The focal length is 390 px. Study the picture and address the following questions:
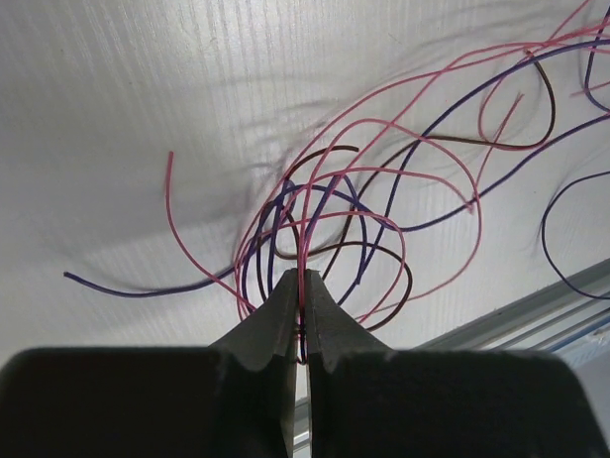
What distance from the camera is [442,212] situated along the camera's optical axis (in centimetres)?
22.6

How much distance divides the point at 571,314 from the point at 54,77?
44.1 centimetres

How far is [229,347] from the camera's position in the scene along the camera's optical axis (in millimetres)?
75

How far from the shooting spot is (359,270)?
0.718 ft

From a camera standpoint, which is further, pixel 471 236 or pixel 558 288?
pixel 558 288

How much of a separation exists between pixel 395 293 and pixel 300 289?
0.144 metres

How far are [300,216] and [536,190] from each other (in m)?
0.167

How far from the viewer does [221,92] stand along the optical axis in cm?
14.3

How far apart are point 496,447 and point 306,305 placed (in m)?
0.078

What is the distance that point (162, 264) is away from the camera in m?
0.169

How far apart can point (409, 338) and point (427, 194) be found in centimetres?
12.0

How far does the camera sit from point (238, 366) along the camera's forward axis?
38 mm

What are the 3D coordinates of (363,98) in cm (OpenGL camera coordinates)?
(2.4, 5.6, -16.8)

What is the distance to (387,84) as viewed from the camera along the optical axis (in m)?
0.169

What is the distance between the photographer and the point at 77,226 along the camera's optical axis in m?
0.146

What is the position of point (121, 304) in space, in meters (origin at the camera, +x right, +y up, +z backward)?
(-0.084, -0.034, -0.171)

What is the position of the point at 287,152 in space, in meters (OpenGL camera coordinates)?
(-0.009, 0.033, -0.166)

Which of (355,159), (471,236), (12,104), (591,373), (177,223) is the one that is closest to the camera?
(12,104)

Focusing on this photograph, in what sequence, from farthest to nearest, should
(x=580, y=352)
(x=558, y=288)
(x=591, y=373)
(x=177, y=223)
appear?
(x=591, y=373) > (x=580, y=352) > (x=558, y=288) > (x=177, y=223)

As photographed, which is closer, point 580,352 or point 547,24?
point 547,24

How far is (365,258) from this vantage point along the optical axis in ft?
0.717

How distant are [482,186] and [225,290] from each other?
0.160m

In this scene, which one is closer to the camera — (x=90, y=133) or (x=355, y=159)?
(x=90, y=133)
